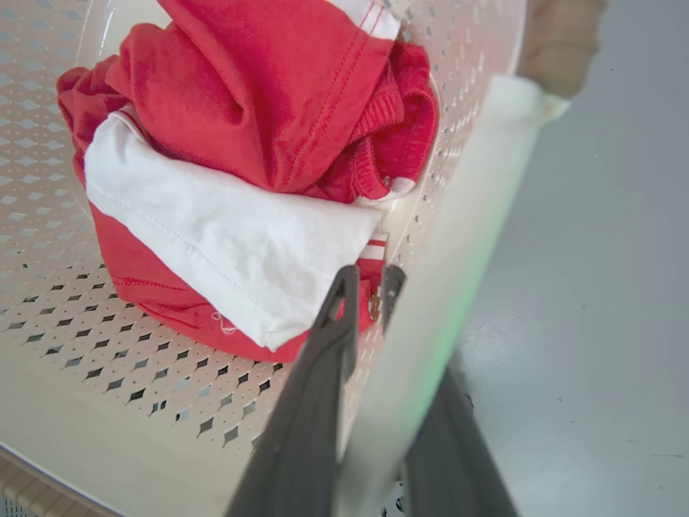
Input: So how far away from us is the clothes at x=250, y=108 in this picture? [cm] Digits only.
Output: 16.6
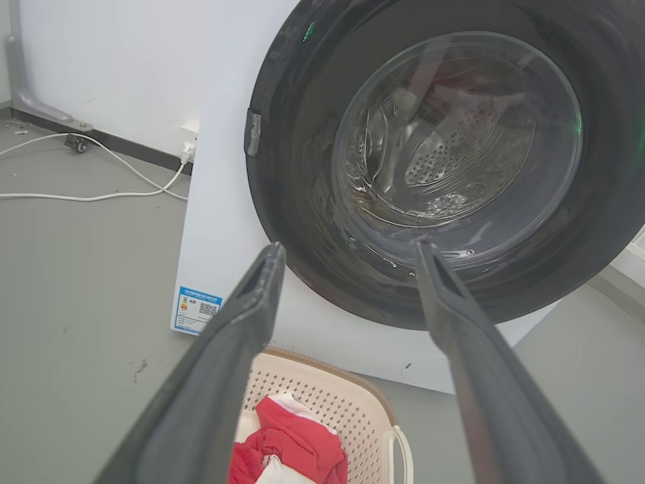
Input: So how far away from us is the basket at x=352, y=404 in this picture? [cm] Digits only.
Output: 54.1
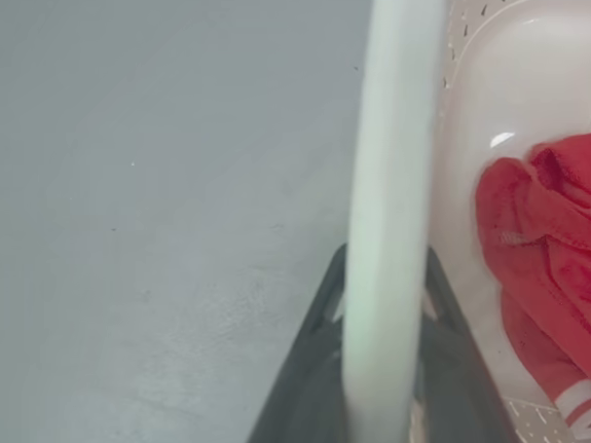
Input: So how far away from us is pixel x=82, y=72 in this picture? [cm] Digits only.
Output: 30.4
